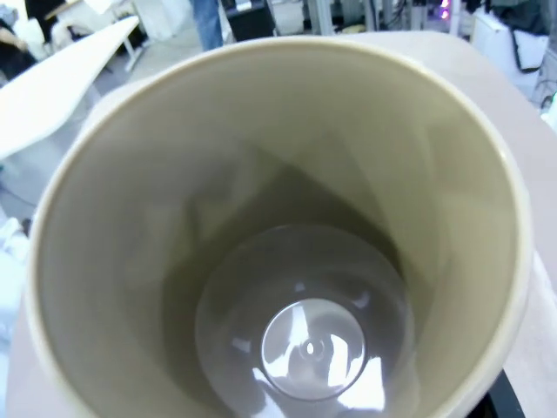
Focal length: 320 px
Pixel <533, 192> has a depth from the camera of 214 mm.
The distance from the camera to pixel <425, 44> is 376 mm.
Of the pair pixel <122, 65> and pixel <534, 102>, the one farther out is pixel <122, 65>.
